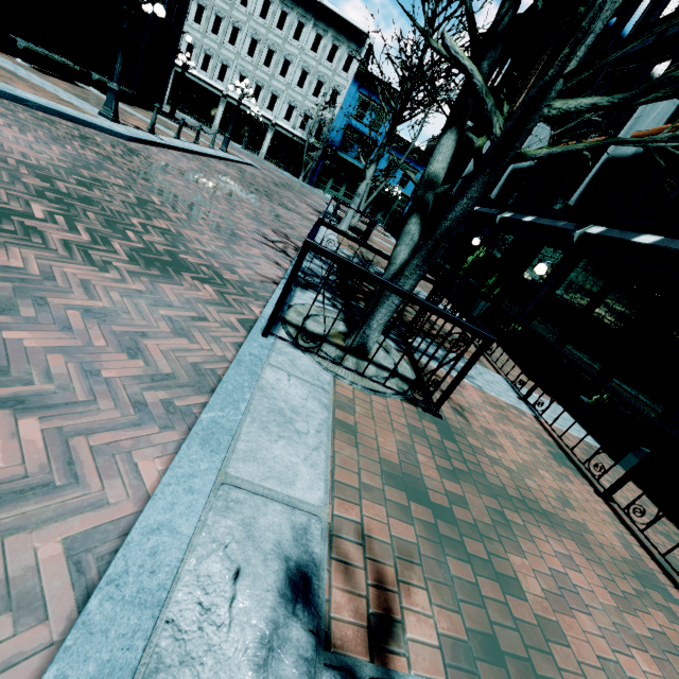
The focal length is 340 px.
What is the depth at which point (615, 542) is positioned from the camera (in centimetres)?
331

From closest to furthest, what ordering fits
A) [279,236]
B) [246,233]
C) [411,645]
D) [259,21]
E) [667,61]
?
[411,645], [246,233], [279,236], [667,61], [259,21]

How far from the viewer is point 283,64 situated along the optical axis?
31328mm

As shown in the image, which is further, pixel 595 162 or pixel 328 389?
pixel 595 162

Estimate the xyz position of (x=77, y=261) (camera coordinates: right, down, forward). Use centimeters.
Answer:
(-240, -72, 312)

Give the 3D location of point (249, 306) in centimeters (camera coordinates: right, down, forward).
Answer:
(-108, -40, 409)

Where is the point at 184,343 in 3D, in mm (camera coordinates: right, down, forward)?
(-1308, 31, 2857)

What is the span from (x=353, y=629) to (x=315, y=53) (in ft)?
132

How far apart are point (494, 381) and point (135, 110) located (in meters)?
18.2

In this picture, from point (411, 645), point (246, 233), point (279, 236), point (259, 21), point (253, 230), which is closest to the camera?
point (411, 645)

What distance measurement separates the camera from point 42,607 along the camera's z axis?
1.20 metres

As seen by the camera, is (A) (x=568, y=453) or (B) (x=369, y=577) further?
(A) (x=568, y=453)

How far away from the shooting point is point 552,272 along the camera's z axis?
9.46 metres

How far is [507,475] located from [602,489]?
1.95 meters

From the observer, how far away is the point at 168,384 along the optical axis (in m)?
2.38

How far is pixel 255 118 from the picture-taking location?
32938 mm

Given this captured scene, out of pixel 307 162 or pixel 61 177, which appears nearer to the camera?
pixel 61 177

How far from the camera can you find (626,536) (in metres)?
3.53

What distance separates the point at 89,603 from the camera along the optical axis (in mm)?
1146

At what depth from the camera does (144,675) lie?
3.54ft

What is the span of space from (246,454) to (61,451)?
2.94ft

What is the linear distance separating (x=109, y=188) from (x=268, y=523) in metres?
5.72

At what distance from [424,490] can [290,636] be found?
148cm
